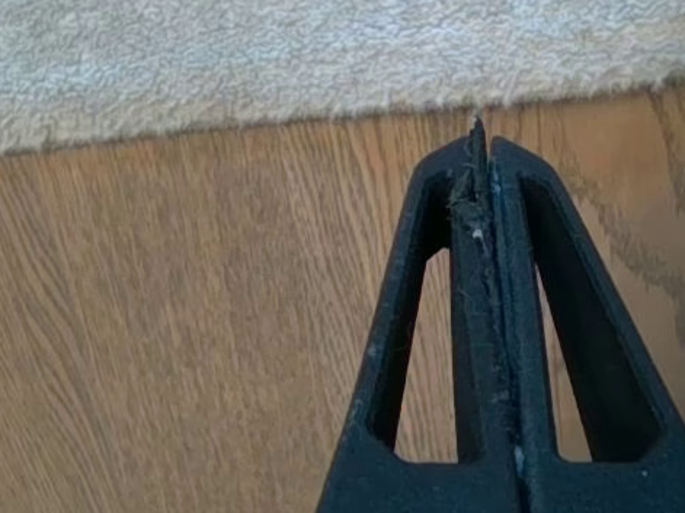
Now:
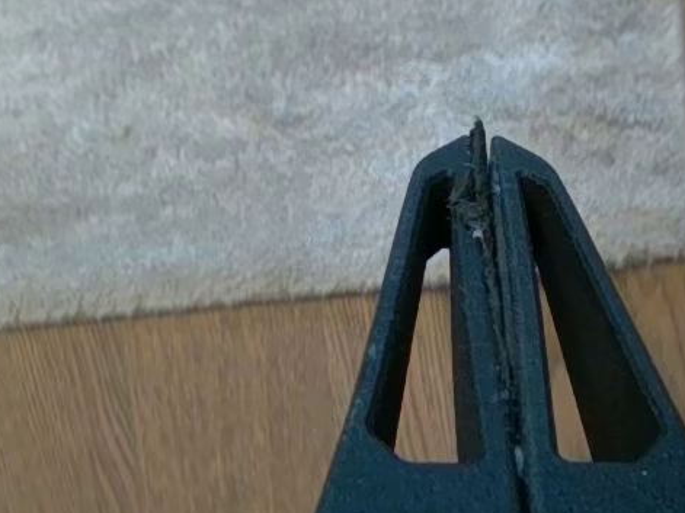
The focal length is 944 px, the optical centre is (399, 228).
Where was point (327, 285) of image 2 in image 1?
[284, 110]
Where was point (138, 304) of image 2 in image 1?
[48, 136]
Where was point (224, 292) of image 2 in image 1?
[154, 121]
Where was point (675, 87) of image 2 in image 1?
out of view
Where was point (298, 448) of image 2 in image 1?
[261, 295]
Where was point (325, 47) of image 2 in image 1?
out of view
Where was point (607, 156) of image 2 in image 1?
out of view
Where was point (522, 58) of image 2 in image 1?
out of view
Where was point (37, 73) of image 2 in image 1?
out of view
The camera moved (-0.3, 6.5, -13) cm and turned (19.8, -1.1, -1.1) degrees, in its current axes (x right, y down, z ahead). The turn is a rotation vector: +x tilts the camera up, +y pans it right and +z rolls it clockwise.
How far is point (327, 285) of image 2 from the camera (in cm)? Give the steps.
Match in image 1: (284, 110)
Lens distortion: small
Corrected for the turn = (284, 110) rotated by (-19.8, 1.1, 1.1) degrees = (300, 438)
Parallax in y = 438 − 285 = 153 px
Pixels from centre = 438 − 228 = 210 px
Depth = (focal length × move down − pixels from centre × move ahead) / parallax = (944 × 6.5 − 210 × (-13)) / 153 = (6136 − (-2730)) / 153 = 8866 / 153 = 57.9 cm
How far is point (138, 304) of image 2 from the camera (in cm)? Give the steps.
Match in image 1: (48, 136)
Lens distortion: small
Corrected for the turn = (48, 136) rotated by (-19.8, 1.1, 1.1) degrees = (59, 460)
Parallax in y = 460 − 304 = 156 px
Pixels from centre = 460 − 228 = 232 px
Depth = (focal length × move down − pixels from centre × move ahead) / parallax = (944 × 6.5 − 232 × (-13)) / 156 = (6136 − (-3016)) / 156 = 9152 / 156 = 58.7 cm
